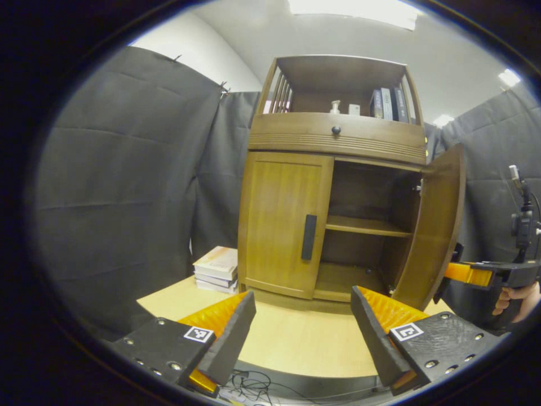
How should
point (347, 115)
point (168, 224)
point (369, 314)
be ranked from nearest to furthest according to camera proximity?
point (369, 314) < point (347, 115) < point (168, 224)

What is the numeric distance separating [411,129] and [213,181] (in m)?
1.18

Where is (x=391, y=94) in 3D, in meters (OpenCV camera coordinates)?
(0.489, -0.545, 0.505)

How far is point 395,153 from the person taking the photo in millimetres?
421

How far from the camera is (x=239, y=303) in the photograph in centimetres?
12.4

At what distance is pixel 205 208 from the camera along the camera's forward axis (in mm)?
1228

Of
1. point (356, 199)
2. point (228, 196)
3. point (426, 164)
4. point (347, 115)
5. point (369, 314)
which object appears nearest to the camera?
point (369, 314)

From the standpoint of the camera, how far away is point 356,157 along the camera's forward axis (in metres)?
0.48

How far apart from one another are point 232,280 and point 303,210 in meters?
0.47

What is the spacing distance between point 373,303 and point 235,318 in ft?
0.34

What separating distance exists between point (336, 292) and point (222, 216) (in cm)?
91.6

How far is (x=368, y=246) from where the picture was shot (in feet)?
2.67

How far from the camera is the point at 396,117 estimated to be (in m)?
0.51

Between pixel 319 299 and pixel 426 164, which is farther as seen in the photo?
pixel 319 299

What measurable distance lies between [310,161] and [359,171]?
0.42 meters

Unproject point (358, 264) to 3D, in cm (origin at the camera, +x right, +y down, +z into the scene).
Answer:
(46.4, 38.2, 83.2)

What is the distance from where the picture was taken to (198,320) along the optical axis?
90 mm

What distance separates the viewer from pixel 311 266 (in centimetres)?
54.3

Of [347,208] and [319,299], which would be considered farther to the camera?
[347,208]

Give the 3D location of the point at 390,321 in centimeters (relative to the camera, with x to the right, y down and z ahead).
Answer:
(7.2, 8.6, 7.0)

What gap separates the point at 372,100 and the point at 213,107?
118.2 cm

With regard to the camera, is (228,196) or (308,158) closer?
(308,158)

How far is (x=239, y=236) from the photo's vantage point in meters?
0.63
